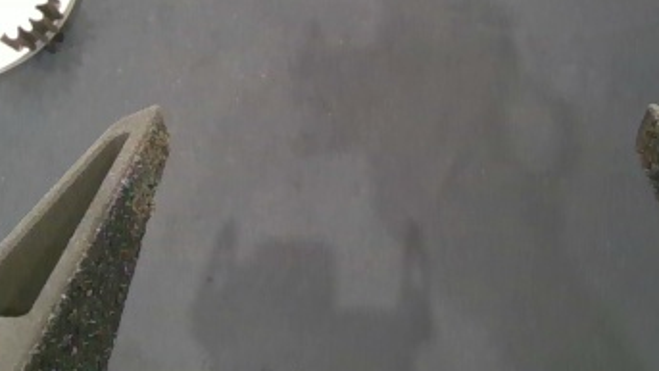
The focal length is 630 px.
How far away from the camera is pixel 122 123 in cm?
11.2

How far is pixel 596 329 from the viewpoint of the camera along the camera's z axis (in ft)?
1.17

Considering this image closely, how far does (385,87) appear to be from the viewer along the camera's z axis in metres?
0.36

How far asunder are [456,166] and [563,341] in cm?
11.7

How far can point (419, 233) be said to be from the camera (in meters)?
0.35

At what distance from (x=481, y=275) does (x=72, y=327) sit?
11.74 inches

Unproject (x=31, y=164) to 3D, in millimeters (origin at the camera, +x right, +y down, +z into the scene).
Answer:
(-162, -12, 343)

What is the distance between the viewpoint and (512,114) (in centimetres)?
36.1

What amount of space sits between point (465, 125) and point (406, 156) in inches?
1.56

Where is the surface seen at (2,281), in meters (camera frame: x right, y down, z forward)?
(-0.043, 0.013, 0.083)

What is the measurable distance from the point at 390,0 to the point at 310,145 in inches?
3.85

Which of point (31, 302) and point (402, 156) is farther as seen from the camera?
point (402, 156)

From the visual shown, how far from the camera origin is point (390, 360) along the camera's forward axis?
348 millimetres

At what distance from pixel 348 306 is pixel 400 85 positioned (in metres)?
0.13

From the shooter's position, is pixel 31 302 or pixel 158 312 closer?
pixel 31 302

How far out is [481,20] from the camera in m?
0.36

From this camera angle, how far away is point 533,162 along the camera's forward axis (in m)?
0.36

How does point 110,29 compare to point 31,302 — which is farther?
point 110,29

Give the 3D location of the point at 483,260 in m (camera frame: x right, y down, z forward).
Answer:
(0.088, 0.042, 0.355)

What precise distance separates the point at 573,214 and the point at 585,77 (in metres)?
0.08

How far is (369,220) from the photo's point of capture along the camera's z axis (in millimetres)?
352
